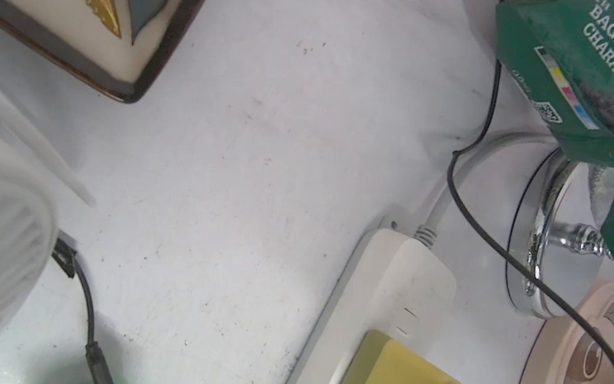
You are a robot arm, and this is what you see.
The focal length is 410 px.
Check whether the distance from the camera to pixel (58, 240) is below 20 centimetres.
yes
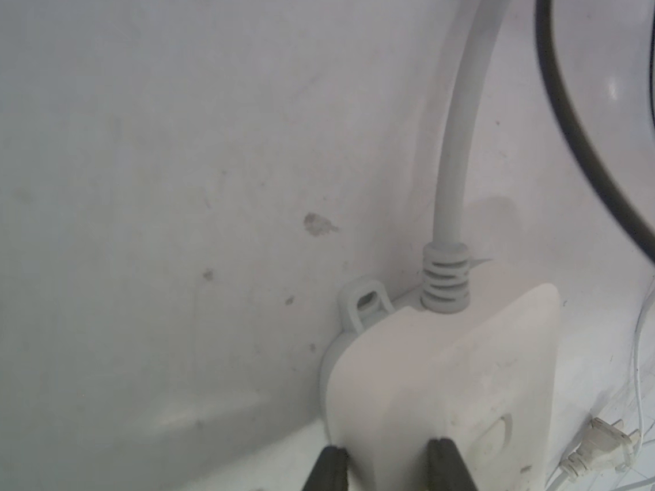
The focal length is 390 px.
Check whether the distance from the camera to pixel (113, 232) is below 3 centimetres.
no
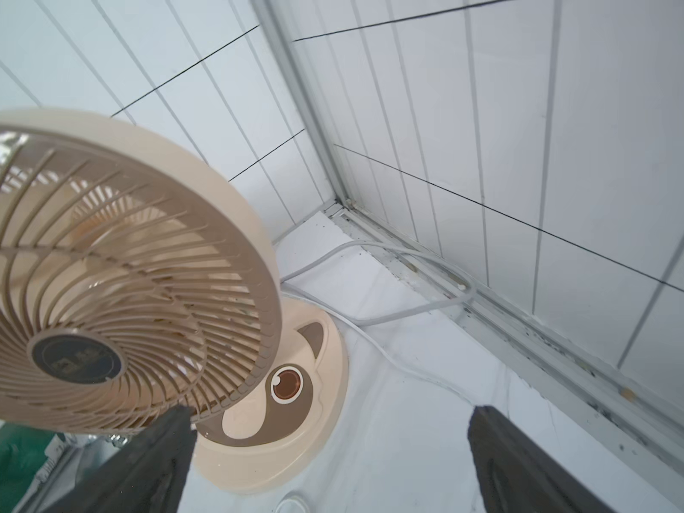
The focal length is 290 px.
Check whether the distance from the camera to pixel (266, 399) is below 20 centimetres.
no
